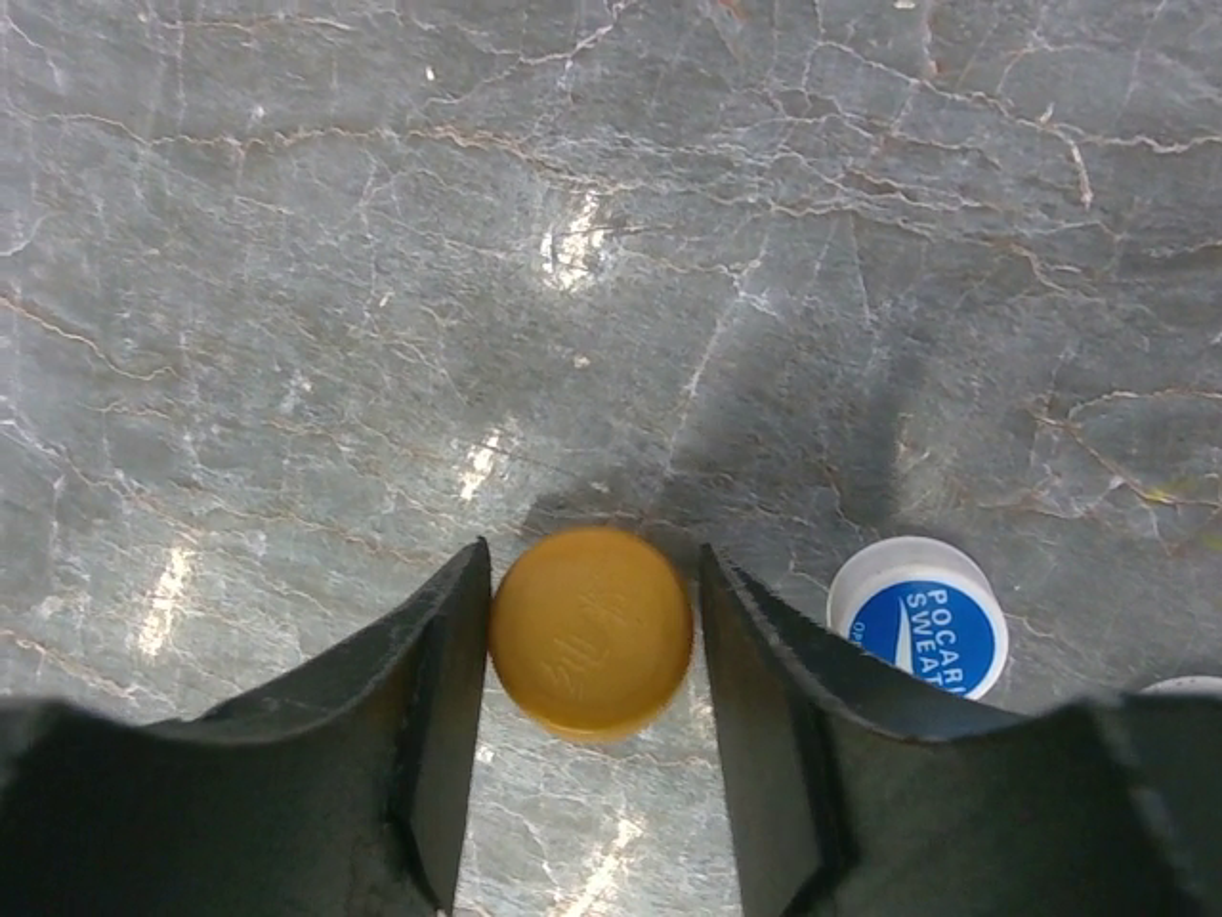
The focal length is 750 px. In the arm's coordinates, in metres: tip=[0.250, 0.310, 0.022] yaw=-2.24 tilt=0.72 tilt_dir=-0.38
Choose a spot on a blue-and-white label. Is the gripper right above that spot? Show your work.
Blue-and-white label: at (919, 625)
Where the gripper would land: (597, 564)
Offset right in the image ≈ 0.060 m
Offset up in the image ≈ -0.006 m
Image right, in the arm's axes = (cos(yaw), sin(yaw)) = (cos(-2.24), sin(-2.24)) = (-0.620, -0.784)
Image up, in the arm's axes = (-sin(yaw), cos(yaw)) = (0.784, -0.620)
Move = offset right × image right + offset up × image up = 0.060 × (-0.620, -0.784) + (-0.006) × (0.784, -0.620) = (-0.042, -0.043) m
Target = tip + move = (0.250, 0.310) + (-0.042, -0.043) = (0.208, 0.267) m
Length of the move = √((-0.042)² + (-0.043)²) = 0.060 m
Lined up (within 0.02 m)? 0.060 ≥ 0.02, so no
